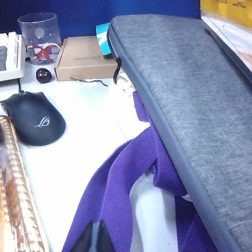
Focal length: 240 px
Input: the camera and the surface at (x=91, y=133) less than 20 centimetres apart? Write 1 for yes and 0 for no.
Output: 0
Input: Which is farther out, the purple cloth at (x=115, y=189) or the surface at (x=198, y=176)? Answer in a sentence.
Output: Of the purple cloth at (x=115, y=189) and the surface at (x=198, y=176), the more distant from the viewpoint is the purple cloth at (x=115, y=189).
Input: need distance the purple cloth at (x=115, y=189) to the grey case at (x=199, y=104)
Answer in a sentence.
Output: The distance from the purple cloth at (x=115, y=189) to the grey case at (x=199, y=104) is 0.107 metres.
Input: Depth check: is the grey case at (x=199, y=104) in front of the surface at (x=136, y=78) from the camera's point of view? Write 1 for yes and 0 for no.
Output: 1
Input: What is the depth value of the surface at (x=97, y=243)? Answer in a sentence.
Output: Measured from the camera, the surface at (x=97, y=243) is 0.082 metres away.
